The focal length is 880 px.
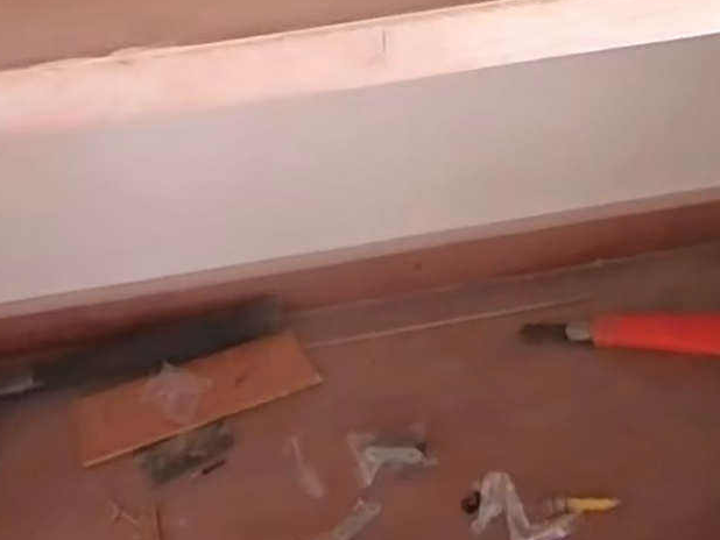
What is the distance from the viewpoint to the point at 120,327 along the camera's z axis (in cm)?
69.8

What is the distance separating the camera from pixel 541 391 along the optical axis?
0.633 metres

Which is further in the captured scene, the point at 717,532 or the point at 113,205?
the point at 113,205

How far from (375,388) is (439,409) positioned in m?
0.052

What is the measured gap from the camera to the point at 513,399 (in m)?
0.630

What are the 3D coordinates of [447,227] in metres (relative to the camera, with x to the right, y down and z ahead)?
(0.077, -0.037, 0.769)

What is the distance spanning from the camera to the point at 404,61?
21.4cm

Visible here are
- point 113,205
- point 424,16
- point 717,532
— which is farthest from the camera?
point 113,205

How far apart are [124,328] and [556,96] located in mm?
403

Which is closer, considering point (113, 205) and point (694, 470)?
point (694, 470)

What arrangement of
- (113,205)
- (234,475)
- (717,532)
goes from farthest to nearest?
(113,205)
(234,475)
(717,532)

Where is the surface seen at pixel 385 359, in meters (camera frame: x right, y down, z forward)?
(0.019, 0.069, 0.677)

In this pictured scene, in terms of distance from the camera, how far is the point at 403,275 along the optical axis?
72.2 cm

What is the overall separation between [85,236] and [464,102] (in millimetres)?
325

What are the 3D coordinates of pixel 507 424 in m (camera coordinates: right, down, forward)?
(0.103, 0.108, 0.613)

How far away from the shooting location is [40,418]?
65.7 cm

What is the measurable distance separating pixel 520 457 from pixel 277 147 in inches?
11.96

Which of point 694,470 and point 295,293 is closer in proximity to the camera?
point 694,470

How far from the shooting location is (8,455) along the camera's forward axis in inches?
25.06

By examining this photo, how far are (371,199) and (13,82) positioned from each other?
54.5cm

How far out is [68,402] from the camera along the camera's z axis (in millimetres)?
664

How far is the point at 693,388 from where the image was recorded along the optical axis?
61.9 cm

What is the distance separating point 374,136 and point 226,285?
0.566 ft
